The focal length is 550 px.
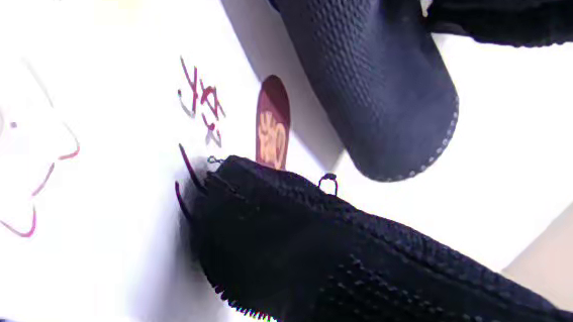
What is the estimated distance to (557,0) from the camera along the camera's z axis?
0.15 m

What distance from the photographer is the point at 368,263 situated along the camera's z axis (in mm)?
74

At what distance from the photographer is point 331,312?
71 mm

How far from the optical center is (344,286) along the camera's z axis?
7.2 cm

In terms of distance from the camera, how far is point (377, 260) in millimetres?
74

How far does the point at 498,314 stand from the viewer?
0.06 meters

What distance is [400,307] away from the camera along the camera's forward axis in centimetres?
6.8
